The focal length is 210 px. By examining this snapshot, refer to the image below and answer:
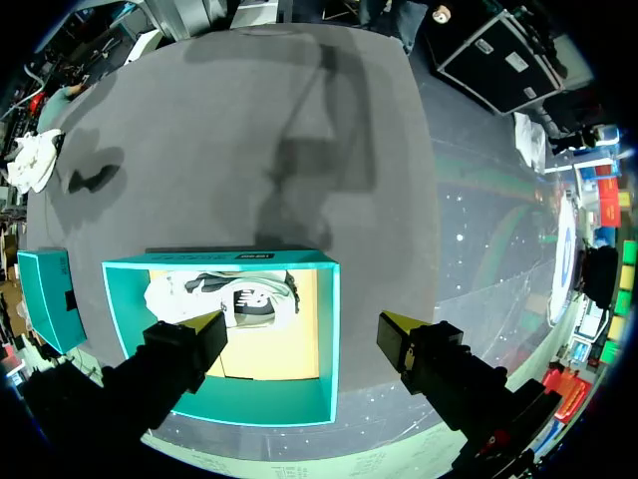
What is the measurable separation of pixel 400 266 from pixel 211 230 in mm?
383

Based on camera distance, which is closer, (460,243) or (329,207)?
(329,207)

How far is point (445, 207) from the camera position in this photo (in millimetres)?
1223

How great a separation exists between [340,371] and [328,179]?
415 millimetres

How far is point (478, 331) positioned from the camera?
1347mm

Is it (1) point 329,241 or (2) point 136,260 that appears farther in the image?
(1) point 329,241

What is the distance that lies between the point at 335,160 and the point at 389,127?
6.15 inches

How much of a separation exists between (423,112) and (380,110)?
129 mm

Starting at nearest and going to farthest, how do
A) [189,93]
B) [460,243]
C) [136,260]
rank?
1. [136,260]
2. [189,93]
3. [460,243]

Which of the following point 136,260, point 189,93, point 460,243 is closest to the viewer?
point 136,260

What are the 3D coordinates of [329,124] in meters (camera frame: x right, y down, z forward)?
(0.035, -0.230, 0.380)

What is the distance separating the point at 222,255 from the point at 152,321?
249 millimetres

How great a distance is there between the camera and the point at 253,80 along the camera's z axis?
35.5 centimetres

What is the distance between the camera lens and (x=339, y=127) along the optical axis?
15.08 inches

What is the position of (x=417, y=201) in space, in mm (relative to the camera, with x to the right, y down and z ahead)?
(228, -81, 411)

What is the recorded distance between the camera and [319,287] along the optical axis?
360 millimetres

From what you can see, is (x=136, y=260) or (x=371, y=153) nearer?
(x=136, y=260)

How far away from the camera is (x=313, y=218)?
386 millimetres

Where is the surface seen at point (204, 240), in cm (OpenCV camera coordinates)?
(-20.3, 0.4, 36.5)

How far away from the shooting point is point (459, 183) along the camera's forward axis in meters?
1.243

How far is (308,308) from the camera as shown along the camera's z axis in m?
0.389

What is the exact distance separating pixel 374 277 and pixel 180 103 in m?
0.578

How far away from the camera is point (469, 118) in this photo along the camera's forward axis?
4.105 feet
